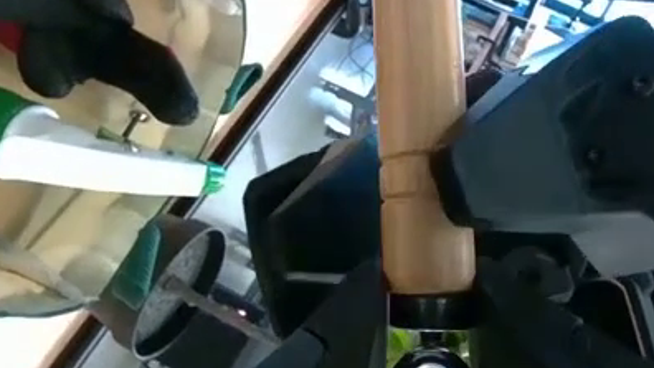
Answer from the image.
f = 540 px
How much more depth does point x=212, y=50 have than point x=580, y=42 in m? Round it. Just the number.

0.14

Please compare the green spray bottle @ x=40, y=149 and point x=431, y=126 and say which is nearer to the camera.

point x=431, y=126

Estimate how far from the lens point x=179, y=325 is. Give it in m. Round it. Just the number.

0.50

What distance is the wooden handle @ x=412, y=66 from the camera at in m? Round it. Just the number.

0.10

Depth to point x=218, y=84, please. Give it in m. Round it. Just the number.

0.27

